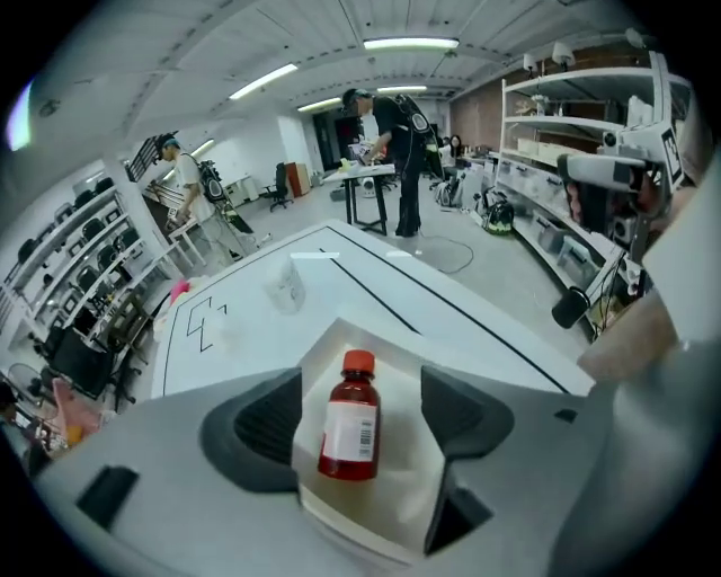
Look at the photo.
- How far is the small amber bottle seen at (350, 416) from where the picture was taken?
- ~0.3 feet
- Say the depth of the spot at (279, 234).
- ~8.3 feet
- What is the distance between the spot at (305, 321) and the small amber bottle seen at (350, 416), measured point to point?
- ~0.6 feet
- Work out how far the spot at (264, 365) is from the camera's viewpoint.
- ~0.7 feet
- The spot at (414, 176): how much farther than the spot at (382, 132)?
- ~0.8 feet
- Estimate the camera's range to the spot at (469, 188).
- ~7.8 feet
